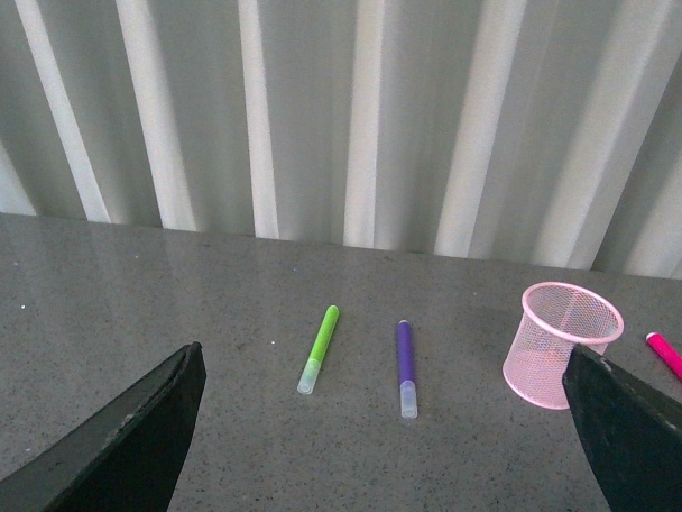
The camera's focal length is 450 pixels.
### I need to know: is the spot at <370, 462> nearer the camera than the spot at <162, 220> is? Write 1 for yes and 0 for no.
1

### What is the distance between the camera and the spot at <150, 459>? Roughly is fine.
around 76mm

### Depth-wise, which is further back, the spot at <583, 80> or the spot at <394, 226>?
the spot at <394, 226>

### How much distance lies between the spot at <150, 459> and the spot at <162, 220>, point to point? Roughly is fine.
around 713mm

